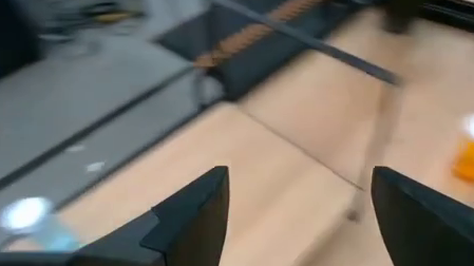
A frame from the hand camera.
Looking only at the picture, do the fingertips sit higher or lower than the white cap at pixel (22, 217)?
higher

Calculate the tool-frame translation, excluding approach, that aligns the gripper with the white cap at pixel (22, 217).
left by 189 mm, down by 92 mm

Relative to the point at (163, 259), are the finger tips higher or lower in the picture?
higher

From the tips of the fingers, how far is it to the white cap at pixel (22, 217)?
238 mm

